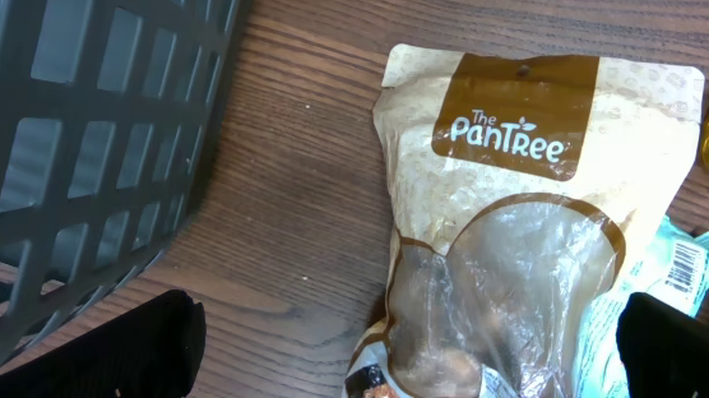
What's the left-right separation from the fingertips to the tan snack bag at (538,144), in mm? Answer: 67 mm to the right
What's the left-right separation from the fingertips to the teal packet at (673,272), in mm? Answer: 146 mm to the right
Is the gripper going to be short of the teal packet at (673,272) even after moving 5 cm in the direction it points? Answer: yes
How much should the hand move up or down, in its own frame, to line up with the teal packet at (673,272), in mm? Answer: 71 mm down
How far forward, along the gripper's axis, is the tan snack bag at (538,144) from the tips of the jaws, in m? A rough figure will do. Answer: 0.11 m
